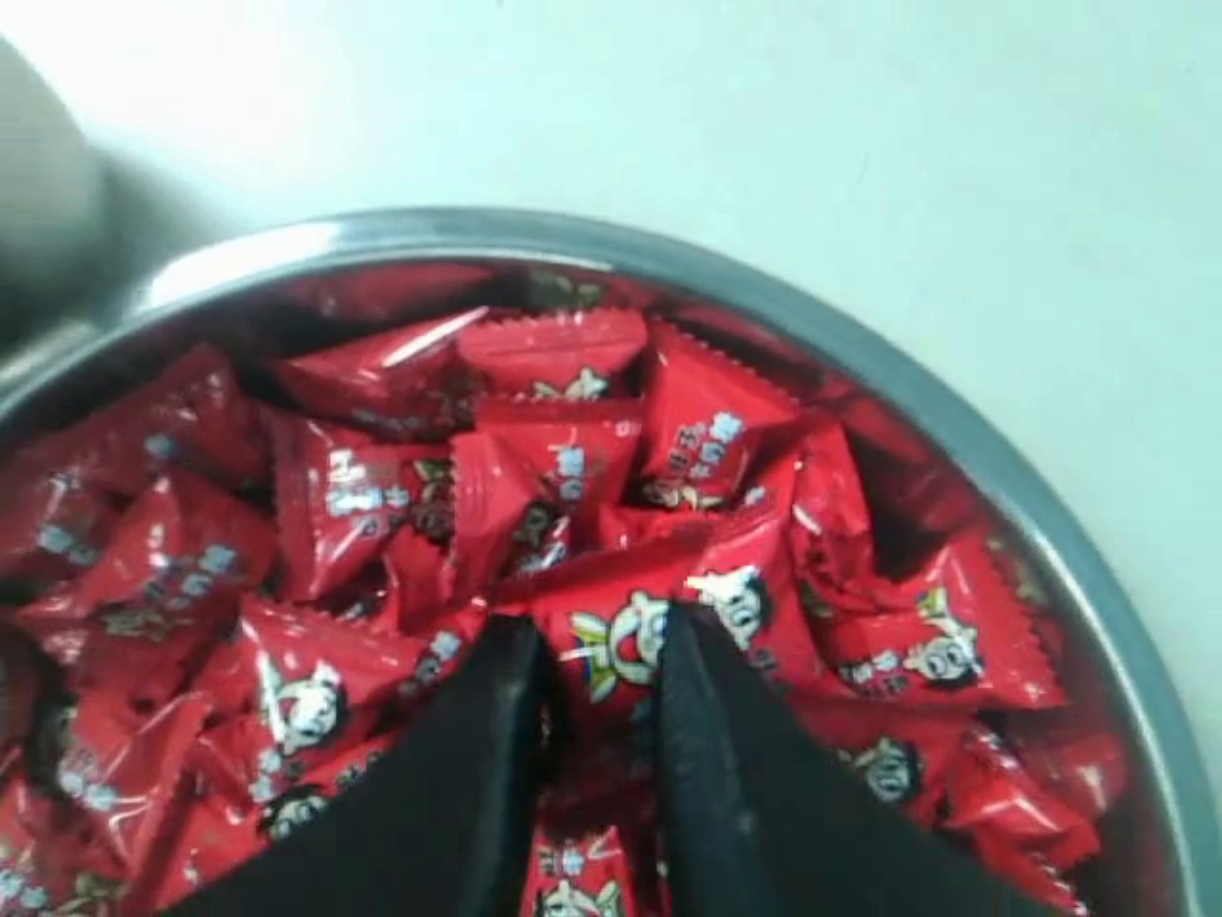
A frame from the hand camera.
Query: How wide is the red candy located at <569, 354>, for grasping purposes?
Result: I'd put it at 0.013 m.
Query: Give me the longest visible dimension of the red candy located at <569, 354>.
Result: Approximately 0.028 m.
